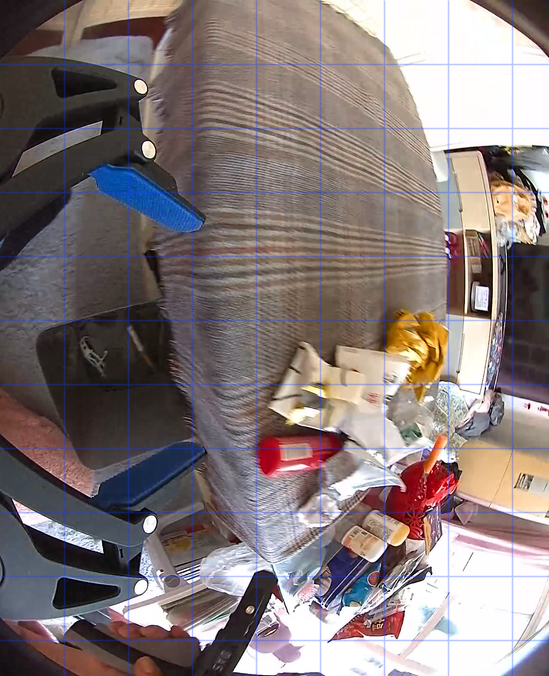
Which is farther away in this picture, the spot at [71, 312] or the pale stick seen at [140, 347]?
The pale stick seen at [140, 347]
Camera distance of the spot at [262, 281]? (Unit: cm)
Approx. 18.5 cm
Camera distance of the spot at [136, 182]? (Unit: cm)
Approx. 6.3 cm
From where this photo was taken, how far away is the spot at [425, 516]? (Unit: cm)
Approx. 40.3 cm
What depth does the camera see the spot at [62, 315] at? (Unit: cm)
Approx. 36.1 cm
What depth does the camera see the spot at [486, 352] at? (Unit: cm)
Approx. 112.1 cm
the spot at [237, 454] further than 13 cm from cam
Yes
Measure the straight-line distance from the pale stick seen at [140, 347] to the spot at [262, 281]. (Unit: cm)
Approx. 38.7 cm
